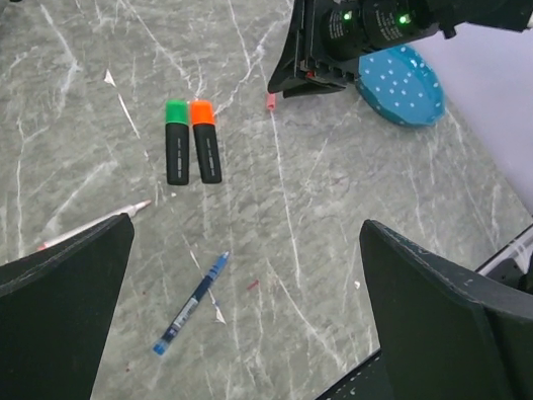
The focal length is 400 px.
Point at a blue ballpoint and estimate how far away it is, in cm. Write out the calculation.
Location: (185, 313)
Edges: (156, 353), (229, 252)
Apparent size = sqrt((229 - 156)^2 + (353 - 252)^2) = 125 px
Actual size ≈ 12.0 cm
Distance from the camera = focal length * actual size / apparent size = 400 * 12.0 / 125 = 38.4 cm
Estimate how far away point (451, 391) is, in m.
0.077
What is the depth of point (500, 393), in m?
0.064
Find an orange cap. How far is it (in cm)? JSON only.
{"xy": [200, 108], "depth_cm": 48.2}
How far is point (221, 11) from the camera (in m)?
0.599
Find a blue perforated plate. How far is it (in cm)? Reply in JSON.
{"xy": [398, 85], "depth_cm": 68.9}
